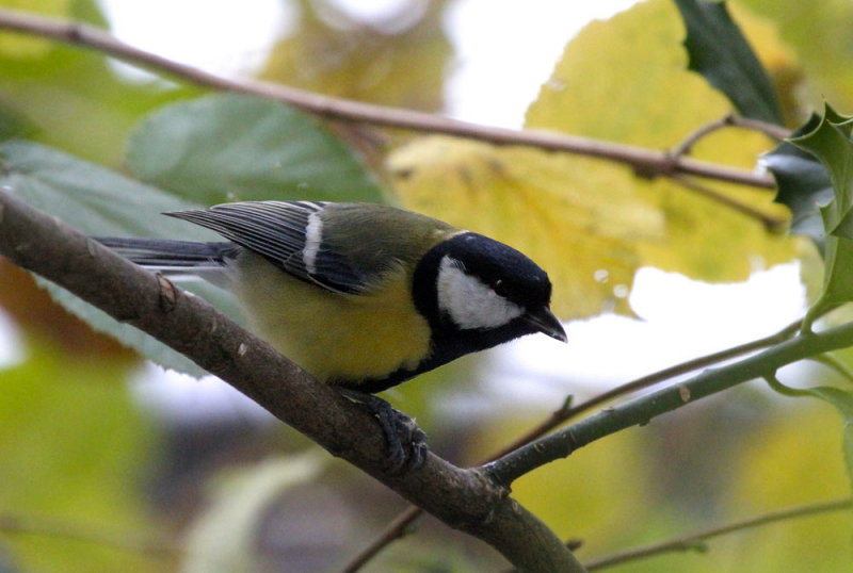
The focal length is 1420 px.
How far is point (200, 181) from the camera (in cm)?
39.9
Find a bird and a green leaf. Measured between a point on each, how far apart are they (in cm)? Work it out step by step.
Bird: pixel (360, 293), depth ≈ 39.5 cm
Green leaf: pixel (246, 153), depth ≈ 40.3 cm
Offset across the image ≈ 5.2 cm
Depth offset = 40.3 - 39.5 = 0.8 cm
Total distance = √(offset across the image² + depth offset²) = √(5.2² + 0.8²) = 5.3 cm
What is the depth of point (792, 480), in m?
0.435
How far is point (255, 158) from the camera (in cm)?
40.2
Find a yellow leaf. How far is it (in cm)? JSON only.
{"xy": [533, 213], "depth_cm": 43.3}
